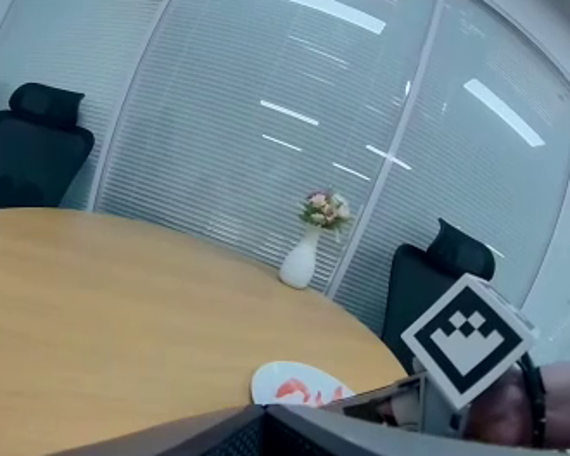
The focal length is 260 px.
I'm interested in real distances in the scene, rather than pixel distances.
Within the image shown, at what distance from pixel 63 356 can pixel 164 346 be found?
0.12 m

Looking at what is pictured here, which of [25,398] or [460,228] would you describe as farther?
[460,228]

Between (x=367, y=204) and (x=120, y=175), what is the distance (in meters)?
1.00

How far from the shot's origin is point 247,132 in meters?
0.97

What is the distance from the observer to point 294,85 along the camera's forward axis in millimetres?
963

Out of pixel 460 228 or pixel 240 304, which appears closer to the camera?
pixel 240 304

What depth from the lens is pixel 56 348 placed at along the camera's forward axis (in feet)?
0.58

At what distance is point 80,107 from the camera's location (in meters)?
0.90

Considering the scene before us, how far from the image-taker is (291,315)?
0.53m

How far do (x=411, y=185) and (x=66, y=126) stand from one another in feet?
4.63

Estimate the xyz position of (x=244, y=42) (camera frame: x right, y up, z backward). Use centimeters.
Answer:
(-14.0, 73.7, -93.4)

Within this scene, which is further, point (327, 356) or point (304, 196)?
point (304, 196)

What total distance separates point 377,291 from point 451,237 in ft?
1.21

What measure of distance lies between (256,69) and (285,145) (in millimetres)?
322

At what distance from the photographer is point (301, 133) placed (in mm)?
983

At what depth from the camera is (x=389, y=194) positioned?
1.03m

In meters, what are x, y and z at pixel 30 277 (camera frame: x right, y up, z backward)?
(-0.349, -0.056, -0.257)

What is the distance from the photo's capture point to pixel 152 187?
96.2cm

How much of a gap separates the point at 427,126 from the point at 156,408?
123.3 cm

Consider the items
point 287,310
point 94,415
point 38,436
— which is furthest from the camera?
point 287,310

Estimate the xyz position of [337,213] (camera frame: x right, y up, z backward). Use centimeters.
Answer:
(15.1, 4.3, -75.4)

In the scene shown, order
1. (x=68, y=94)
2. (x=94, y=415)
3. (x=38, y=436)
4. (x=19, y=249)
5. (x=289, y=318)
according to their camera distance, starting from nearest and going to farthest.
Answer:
(x=38, y=436), (x=94, y=415), (x=19, y=249), (x=289, y=318), (x=68, y=94)

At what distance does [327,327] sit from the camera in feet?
1.80
